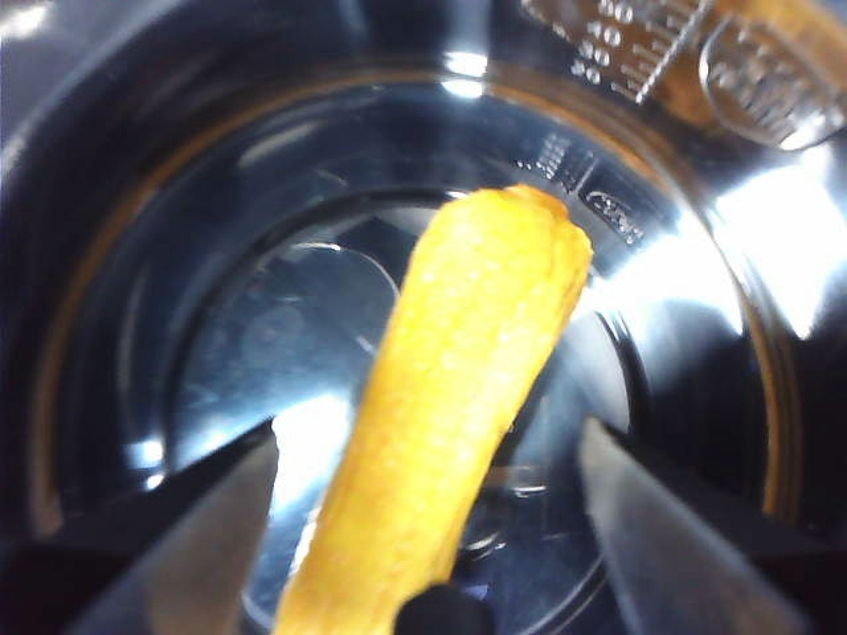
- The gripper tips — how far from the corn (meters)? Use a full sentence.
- The corn sits 0.013 m from the gripper's fingertips.
